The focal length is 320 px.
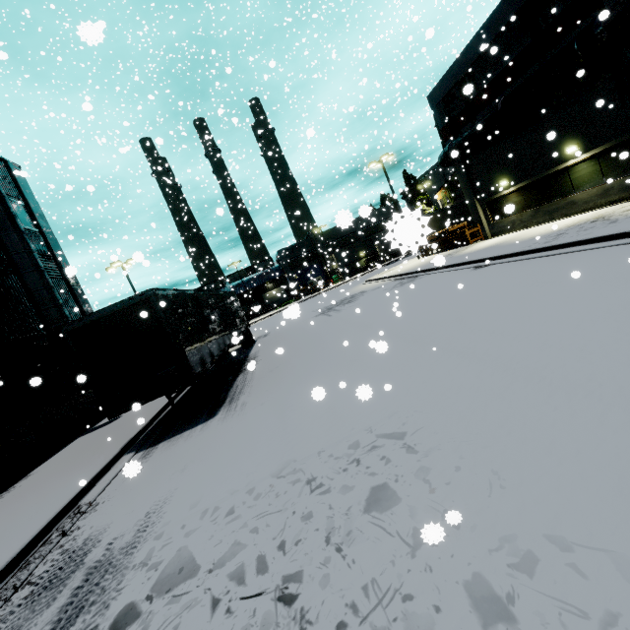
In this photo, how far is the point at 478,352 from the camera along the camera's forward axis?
19.3 ft

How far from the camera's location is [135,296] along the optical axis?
8.63 m

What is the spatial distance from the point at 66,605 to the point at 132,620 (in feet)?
4.65

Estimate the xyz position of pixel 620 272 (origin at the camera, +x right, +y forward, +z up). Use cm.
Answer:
(661, 681, 93)

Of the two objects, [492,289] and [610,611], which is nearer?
[610,611]

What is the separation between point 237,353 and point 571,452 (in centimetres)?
1945

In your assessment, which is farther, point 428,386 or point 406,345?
point 406,345

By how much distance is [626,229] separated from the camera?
28.9ft

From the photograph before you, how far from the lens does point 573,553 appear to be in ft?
7.22

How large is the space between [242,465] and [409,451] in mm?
3037

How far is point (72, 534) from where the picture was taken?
5727mm

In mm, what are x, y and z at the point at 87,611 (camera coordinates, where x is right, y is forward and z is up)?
(-2635, 3643, -3432)

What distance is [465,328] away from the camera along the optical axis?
24.6 ft

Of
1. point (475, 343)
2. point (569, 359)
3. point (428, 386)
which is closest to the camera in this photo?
point (569, 359)

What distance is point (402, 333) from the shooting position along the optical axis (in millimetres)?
9312

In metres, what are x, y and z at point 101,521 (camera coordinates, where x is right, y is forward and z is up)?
(-3.86, 5.71, -3.74)

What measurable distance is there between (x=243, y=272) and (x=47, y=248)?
5216 cm

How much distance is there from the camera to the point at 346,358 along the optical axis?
9203mm

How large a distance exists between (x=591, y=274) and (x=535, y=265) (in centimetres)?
321

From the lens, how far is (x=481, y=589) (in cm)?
223

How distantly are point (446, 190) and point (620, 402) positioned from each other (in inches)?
2216

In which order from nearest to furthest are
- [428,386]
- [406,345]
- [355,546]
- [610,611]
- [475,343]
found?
[610,611], [355,546], [428,386], [475,343], [406,345]

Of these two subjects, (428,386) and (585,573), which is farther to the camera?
(428,386)
